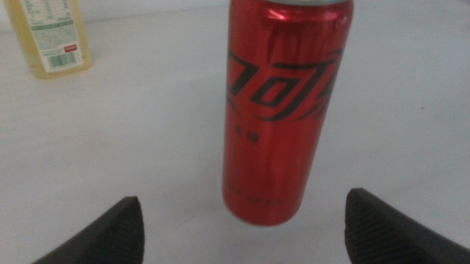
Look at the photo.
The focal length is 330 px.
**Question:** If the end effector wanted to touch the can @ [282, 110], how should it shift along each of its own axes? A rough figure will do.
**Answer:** right by 0.02 m / up by 0.02 m / forward by 0.06 m

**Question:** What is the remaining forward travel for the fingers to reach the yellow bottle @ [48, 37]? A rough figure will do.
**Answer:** around 0.24 m

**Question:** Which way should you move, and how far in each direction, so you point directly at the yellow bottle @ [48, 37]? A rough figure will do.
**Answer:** left by 0.19 m / up by 0.04 m

